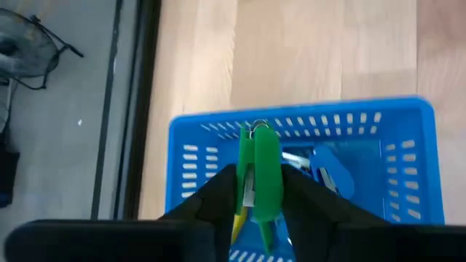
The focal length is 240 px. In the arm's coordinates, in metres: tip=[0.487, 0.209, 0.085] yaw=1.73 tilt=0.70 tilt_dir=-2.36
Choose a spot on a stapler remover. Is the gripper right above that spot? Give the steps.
Stapler remover: at (261, 171)
Spot straight below the gripper: (256, 174)
Offset right in the image ≈ 0.009 m
Offset up in the image ≈ 0.001 m
Image right, in the arm's axes = (cos(yaw), sin(yaw)) = (cos(1.73), sin(1.73)) = (-0.159, 0.987)
Image up, in the arm's axes = (-sin(yaw), cos(yaw)) = (-0.987, -0.159)
Move = offset right × image right + offset up × image up = 0.009 × (-0.159, 0.987) + 0.001 × (-0.987, -0.159) = (-0.002, 0.009) m
Goal = tip + move = (0.487, 0.209) + (-0.002, 0.009) = (0.485, 0.218) m
Length of the move = √((-0.002)² + 0.009²) = 0.009 m
Lined up (within 0.02 m)? 0.009 < 0.02, so yes
